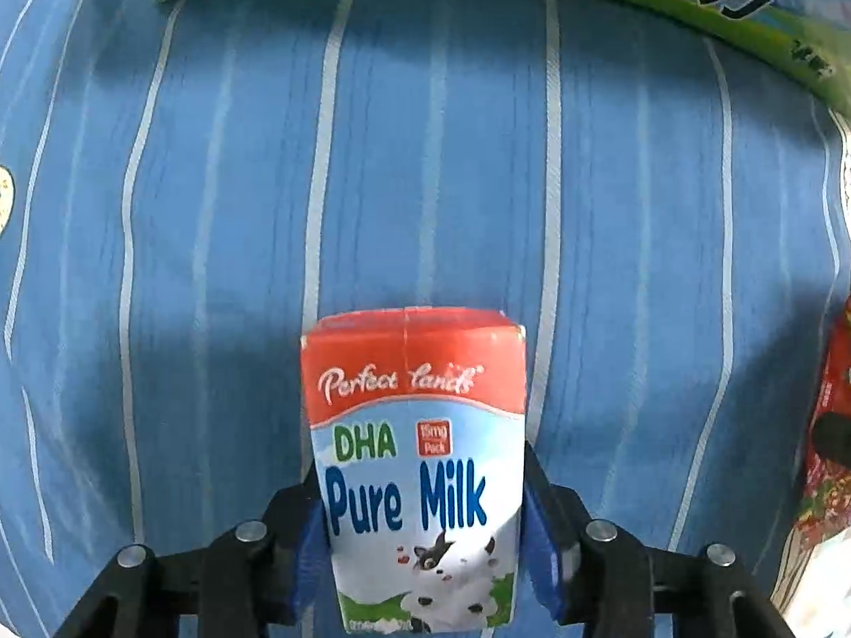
To fit around the small red-topped carton at pixel column 415, row 462, the fingers should spread 4.5cm.
Comparing the small red-topped carton at pixel column 415, row 462 with the blue striped bedsheet at pixel column 420, row 184, the nearer to the camera is the small red-topped carton.
